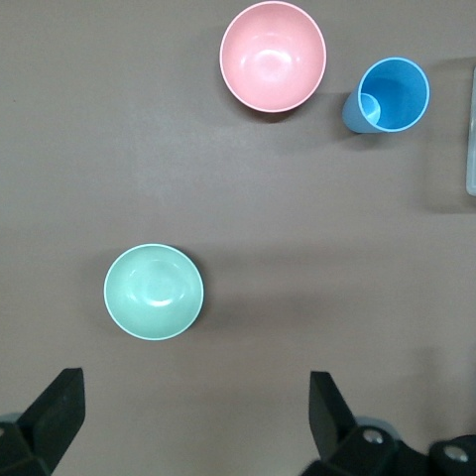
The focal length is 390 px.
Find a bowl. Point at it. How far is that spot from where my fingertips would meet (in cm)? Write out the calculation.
Where the fingertips would meet: at (200, 379), depth ≈ 16.4 cm
Bowl: at (154, 285), depth ≈ 56.7 cm
Forward = object depth − fingertip depth = 56.7 − 16.4 = 40.3 cm
Right of the fingertips ≈ -9.5 cm
Down from the fingertips ≈ 0.7 cm
Straight-line distance = √(forward² + right² + down²) = √(40.3² + (-9.5)² + 0.7²) = 41.4 cm
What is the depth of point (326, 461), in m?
0.089
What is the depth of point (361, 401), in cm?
59.7
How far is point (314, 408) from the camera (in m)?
0.138
